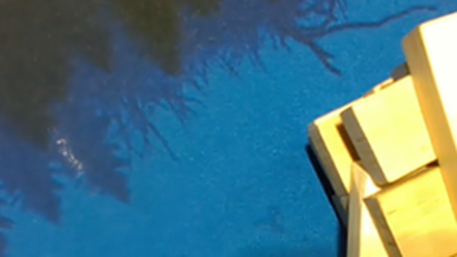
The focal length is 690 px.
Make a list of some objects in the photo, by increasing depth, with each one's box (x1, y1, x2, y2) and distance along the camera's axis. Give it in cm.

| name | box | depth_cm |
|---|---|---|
| yellow wooden block | [342, 77, 435, 186] | 19.3 |
| yellow wooden block | [308, 108, 357, 200] | 22.2 |

